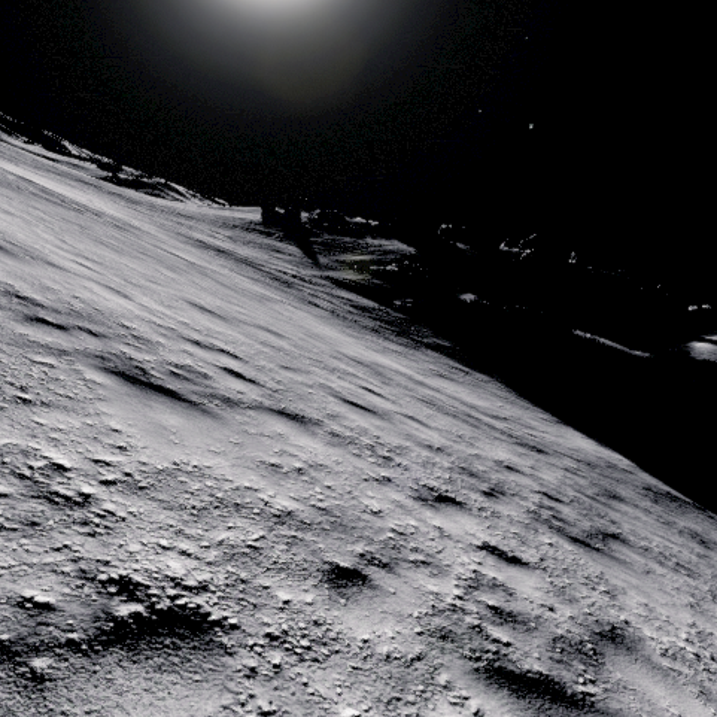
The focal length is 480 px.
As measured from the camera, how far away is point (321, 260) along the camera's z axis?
3703 centimetres

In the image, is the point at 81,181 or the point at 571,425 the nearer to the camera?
the point at 571,425

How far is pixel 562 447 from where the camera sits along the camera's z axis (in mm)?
15044

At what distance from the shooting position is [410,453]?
7039mm

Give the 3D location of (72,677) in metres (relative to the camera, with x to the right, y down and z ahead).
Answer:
(-1.02, 1.15, 1.76)

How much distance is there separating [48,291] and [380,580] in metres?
5.44

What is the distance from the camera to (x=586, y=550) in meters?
6.36

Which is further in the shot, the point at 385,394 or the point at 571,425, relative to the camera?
the point at 571,425

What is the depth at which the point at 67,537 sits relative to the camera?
7.90 feet

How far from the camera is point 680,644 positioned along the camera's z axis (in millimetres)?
4704

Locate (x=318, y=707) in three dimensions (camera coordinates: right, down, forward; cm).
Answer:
(-17, 155, 212)

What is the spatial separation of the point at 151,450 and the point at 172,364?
241 centimetres

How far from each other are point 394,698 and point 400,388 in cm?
1046

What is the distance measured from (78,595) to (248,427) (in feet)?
9.67

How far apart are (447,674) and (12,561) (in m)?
2.29

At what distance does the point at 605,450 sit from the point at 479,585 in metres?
15.5

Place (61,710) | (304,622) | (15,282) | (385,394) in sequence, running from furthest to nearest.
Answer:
(385,394), (15,282), (304,622), (61,710)

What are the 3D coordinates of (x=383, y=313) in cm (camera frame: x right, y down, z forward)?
(147, -247, 2655)

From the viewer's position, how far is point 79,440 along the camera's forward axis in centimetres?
332

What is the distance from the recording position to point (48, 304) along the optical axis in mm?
5676

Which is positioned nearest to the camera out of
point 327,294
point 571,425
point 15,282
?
point 15,282

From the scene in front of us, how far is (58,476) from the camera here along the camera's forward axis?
112 inches

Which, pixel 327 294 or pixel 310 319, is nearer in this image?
pixel 310 319
